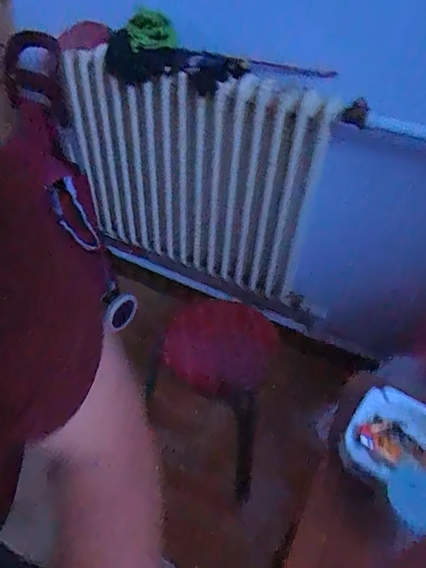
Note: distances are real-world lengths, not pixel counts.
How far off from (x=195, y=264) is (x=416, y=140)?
74.0cm

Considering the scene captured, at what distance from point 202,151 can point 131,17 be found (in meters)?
0.33

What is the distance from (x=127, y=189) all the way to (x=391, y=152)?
74.0 cm

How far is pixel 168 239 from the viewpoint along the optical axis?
1.38 m

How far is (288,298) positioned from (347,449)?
0.84 meters

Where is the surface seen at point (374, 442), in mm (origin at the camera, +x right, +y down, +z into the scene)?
(167, 164, 436)

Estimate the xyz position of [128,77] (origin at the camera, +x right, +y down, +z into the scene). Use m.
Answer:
(-0.205, -0.501, 1.020)

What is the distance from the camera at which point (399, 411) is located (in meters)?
0.48

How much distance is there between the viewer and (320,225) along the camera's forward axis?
1.14 m

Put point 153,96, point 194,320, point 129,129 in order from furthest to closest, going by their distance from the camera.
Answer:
point 194,320
point 129,129
point 153,96

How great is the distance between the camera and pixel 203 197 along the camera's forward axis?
121.0 cm

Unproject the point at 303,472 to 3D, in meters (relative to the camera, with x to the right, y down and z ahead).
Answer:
(0.234, 0.489, 1.090)

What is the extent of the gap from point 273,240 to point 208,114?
37.7 centimetres

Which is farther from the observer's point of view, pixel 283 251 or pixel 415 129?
pixel 283 251

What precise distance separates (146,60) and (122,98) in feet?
0.43

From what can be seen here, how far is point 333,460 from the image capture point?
1.06m

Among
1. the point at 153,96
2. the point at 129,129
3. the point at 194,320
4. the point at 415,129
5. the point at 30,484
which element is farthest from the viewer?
the point at 194,320

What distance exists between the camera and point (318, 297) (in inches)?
47.92

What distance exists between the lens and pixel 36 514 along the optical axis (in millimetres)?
464

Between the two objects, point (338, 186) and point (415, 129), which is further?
point (338, 186)

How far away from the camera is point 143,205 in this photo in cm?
132.6

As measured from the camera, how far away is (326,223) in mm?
1126
